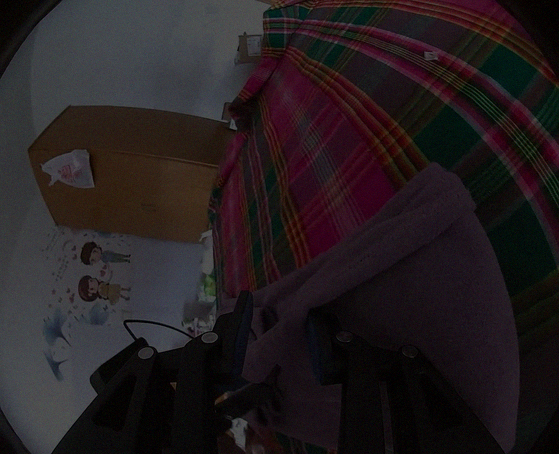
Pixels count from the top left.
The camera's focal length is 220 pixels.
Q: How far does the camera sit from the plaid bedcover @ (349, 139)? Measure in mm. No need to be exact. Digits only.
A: 166
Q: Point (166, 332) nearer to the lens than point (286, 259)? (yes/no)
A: no
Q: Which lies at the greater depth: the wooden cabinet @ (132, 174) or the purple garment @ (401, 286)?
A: wooden cabinet
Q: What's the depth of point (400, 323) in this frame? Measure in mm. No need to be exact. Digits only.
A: 90
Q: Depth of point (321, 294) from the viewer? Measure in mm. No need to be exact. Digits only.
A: 104
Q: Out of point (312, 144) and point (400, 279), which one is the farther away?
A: point (312, 144)
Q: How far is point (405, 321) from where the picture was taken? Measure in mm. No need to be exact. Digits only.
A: 89
